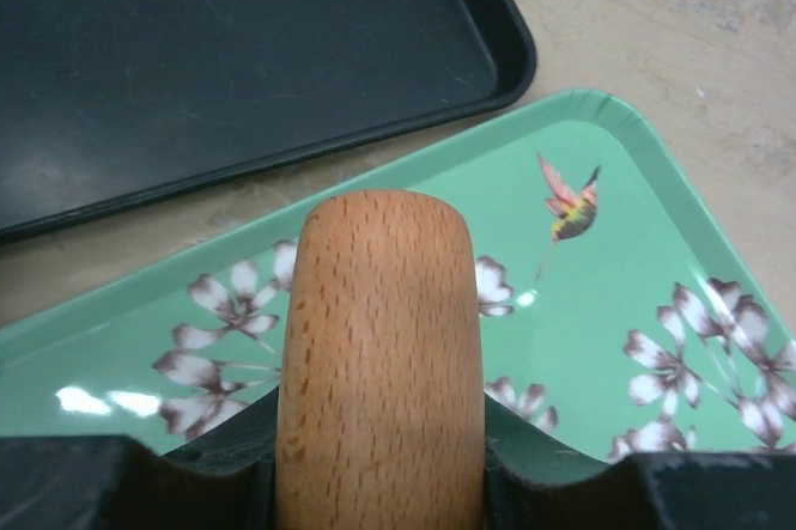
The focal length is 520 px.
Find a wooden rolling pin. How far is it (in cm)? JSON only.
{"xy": [380, 426], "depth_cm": 7.6}
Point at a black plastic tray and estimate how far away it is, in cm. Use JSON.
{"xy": [133, 92], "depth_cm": 26.6}
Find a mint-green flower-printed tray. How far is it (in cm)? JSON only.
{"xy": [644, 358], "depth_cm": 27.9}
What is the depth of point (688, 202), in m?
0.297
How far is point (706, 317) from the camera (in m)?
0.293
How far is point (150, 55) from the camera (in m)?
0.273
